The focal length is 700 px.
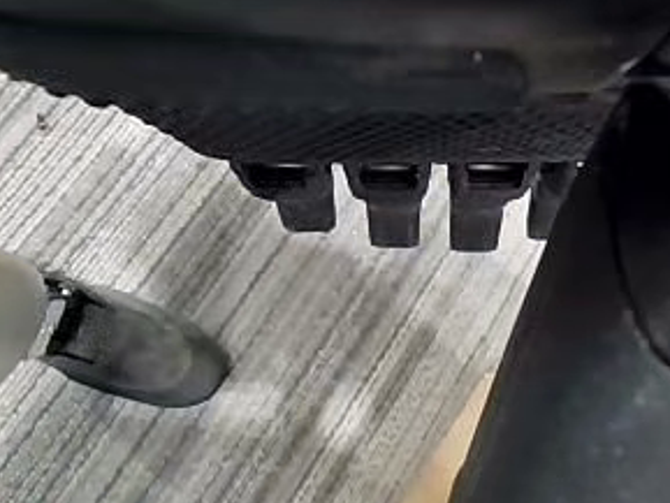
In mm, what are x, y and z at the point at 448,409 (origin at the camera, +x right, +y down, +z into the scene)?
(90, 125, 541)

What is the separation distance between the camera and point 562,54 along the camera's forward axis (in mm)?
57

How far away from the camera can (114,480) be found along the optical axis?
1.663ft

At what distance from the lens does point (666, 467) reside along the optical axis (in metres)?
0.056

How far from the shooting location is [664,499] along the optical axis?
0.188ft

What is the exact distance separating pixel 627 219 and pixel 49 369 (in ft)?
1.673

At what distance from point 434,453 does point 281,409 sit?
12.3 centimetres

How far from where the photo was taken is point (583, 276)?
0.059m

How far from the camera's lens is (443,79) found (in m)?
0.063

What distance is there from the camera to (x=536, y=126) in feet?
0.284

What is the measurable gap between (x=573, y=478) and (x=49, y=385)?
1.646 ft

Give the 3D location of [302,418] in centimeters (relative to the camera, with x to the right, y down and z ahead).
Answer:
(-2.3, 12.5, 52.6)

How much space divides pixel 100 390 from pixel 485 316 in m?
0.288

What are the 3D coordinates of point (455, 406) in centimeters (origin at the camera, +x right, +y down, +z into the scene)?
(9.6, 12.3, 54.2)

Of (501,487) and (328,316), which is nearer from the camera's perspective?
(501,487)

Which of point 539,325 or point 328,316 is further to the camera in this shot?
point 328,316

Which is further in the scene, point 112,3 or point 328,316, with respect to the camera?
point 328,316

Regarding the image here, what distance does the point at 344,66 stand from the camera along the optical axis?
63mm

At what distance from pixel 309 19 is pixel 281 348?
484 millimetres

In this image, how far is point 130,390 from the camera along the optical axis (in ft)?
1.642
